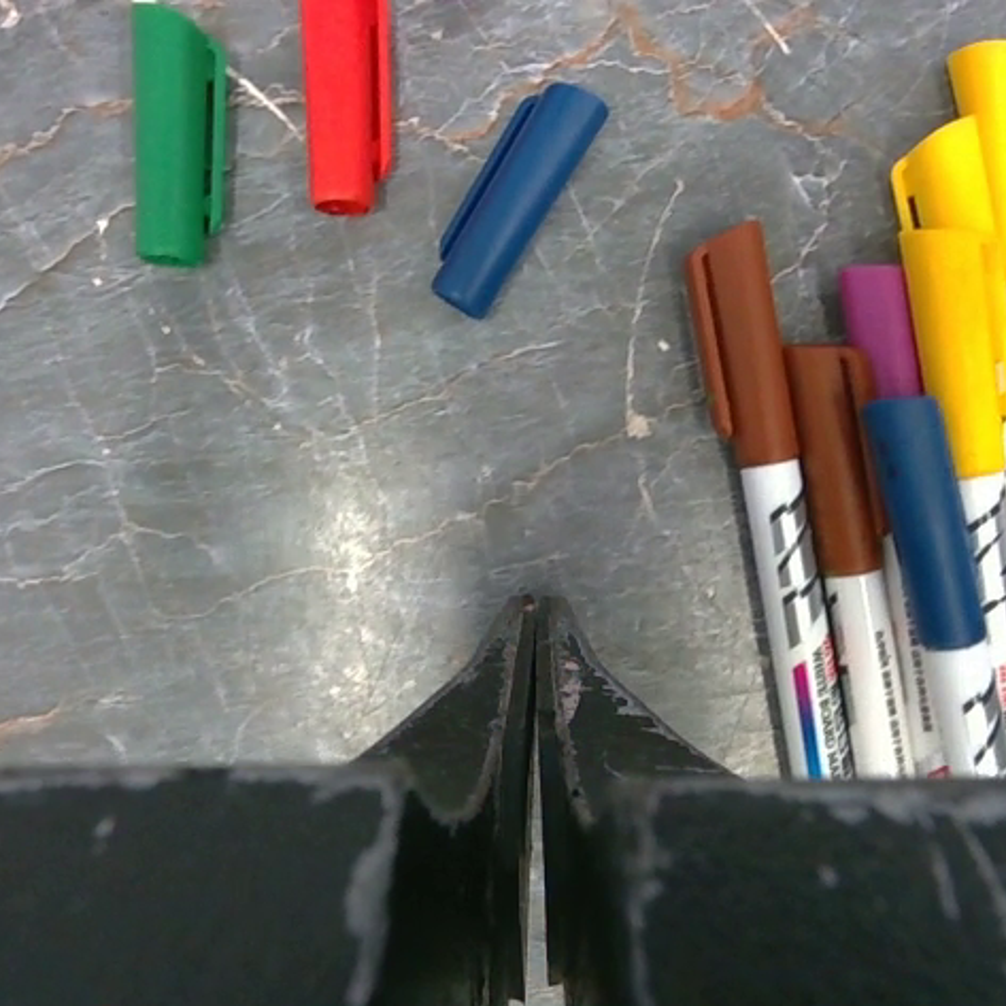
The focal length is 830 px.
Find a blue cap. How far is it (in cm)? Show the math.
Position in the image: (551, 128)
Edges: (447, 300), (577, 88)
Apparent span = √((577 - 447)² + (300 - 88)²) = 249 px
Physical span ≈ 4.1 cm
Distance = focal length × physical span / apparent span = 830 × 4.1 / 249 = 13.7 cm
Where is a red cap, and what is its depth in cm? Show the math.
Position in the image: (345, 32)
Edges: (306, 108), (389, 105)
Apparent span = √((389 - 306)² + (108 - 105)²) = 83 px
Physical span ≈ 1.4 cm
Distance = focal length × physical span / apparent span = 830 × 1.4 / 83 = 14.0 cm
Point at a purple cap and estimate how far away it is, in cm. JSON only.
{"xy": [873, 292], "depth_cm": 13.8}
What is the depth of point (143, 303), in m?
0.149
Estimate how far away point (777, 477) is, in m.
0.141
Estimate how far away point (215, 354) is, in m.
0.150
